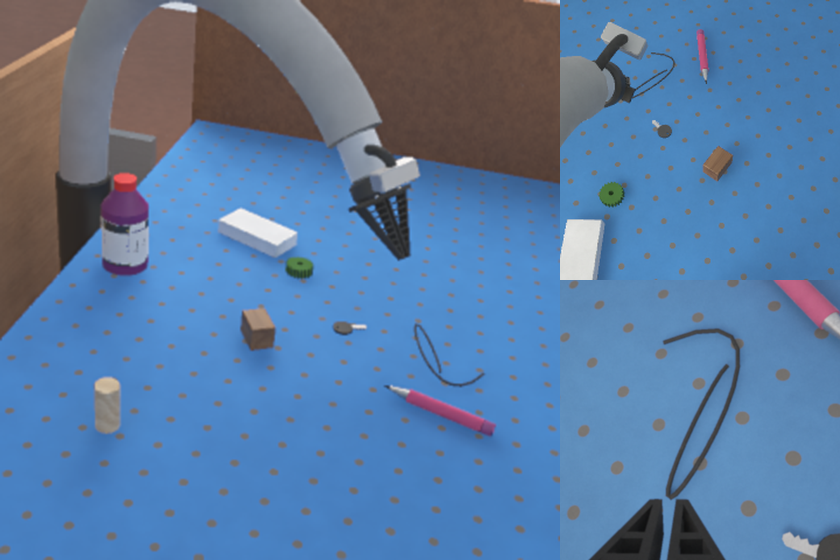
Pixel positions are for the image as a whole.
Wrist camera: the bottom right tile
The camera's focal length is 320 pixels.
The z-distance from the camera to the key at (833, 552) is 7 in.
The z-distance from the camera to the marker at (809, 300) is 9 in.
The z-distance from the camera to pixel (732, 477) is 8 in.
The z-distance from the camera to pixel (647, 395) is 9 in.
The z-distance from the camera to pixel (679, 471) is 8 in.
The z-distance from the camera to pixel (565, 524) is 8 in.
